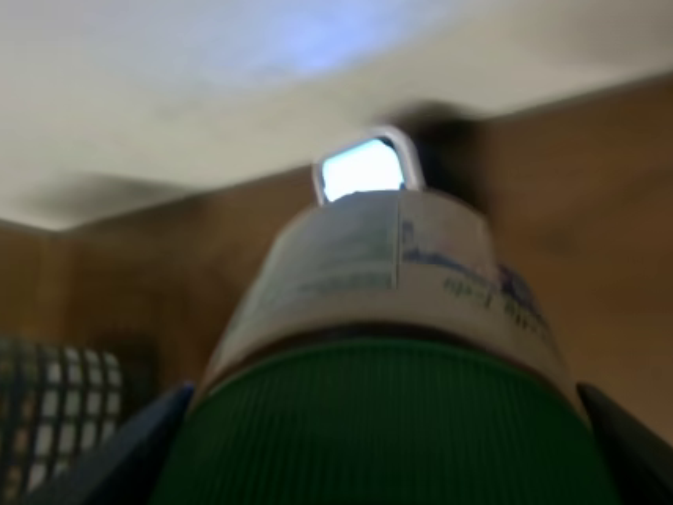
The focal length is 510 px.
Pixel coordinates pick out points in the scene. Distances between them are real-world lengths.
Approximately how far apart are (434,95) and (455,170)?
0.223 feet

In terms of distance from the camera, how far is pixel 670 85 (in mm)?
317

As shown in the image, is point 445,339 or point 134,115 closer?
point 445,339

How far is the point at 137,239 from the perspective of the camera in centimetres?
76.5

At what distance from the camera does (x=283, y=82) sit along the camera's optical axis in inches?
15.28

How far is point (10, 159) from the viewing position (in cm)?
61.7

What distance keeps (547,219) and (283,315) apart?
324mm

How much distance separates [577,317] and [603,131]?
132 mm

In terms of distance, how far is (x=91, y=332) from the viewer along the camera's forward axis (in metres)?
0.799

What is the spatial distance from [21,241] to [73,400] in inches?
20.25

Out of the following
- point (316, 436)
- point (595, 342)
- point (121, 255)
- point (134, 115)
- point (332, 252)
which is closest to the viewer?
point (316, 436)

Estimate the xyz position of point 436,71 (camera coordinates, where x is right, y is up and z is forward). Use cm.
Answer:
(7.1, 12.8, 35.3)

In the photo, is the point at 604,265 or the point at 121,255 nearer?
the point at 604,265

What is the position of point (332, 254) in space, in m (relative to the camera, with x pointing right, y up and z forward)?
(0.000, 0.000, 0.089)

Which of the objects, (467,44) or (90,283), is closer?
(467,44)

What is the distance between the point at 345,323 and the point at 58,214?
0.909 metres

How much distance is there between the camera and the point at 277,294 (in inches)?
3.36

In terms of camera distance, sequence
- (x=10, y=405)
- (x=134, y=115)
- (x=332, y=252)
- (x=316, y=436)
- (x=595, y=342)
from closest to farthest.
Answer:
(x=316, y=436) → (x=332, y=252) → (x=595, y=342) → (x=134, y=115) → (x=10, y=405)

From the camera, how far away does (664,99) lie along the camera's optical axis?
319 mm

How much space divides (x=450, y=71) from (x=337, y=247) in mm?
301

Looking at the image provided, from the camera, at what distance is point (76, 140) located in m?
0.542

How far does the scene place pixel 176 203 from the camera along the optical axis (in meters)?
0.712

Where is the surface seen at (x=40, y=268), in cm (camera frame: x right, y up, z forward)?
(-53.3, -2.8, 96.8)
